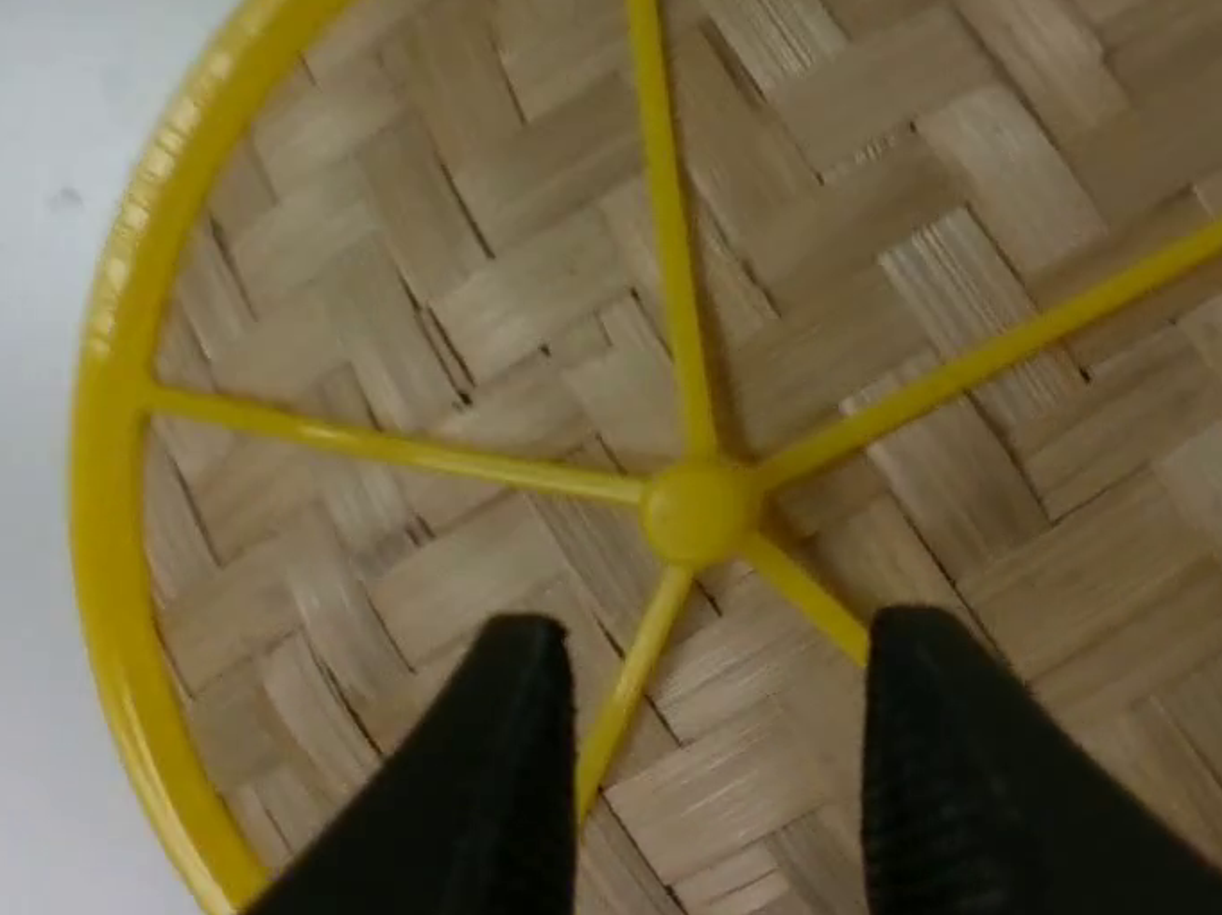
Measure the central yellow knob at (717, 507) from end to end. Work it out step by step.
Physical size ≈ 1.5 cm
Opposite edges: (646, 531), (757, 494)
Size in pixels = sqrt((757 - 646)^2 + (531 - 494)^2) = 117 px
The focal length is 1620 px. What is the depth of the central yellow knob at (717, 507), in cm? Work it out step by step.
Depth = focal length * physical size / size in pixels = 1620 * 1.5 / 117 = 20.8 cm
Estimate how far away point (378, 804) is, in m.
0.089
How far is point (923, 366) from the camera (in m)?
0.216
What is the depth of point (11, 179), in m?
0.278
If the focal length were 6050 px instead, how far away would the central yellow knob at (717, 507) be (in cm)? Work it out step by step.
Depth = focal length * physical size / size in pixels = 6050 * 1.5 / 117 = 77.6 cm
